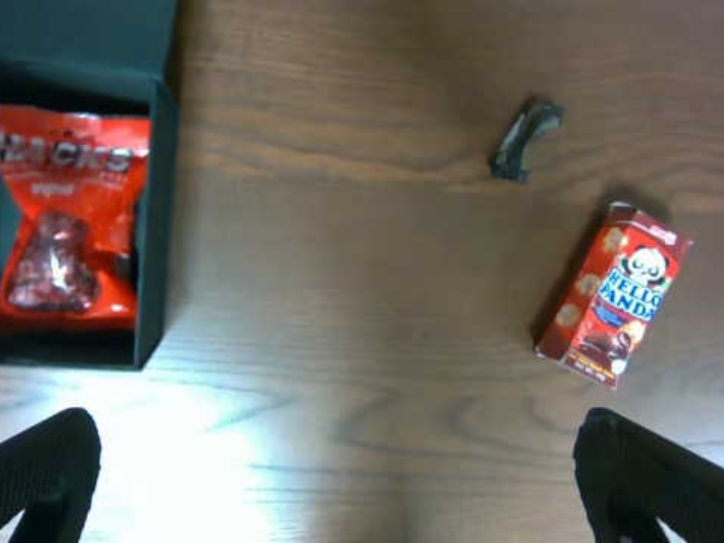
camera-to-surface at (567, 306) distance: 42.6 cm
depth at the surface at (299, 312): 40.0 cm
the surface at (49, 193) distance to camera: 30.4 cm
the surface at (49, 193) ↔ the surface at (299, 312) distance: 19.8 cm
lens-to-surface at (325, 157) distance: 39.3 cm
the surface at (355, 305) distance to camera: 41.1 cm
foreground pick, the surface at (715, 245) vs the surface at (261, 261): the surface at (261, 261)
